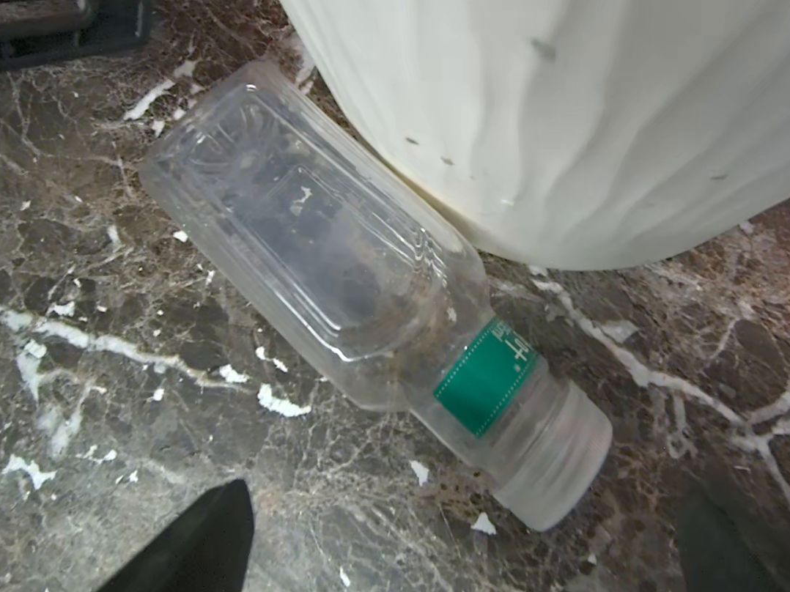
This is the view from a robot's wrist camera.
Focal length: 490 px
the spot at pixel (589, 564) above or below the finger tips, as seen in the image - below
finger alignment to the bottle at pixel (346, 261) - 3.2 centimetres to the left; 1.5 centimetres up
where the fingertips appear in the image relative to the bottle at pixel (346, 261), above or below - below
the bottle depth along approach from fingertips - 6.5 centimetres
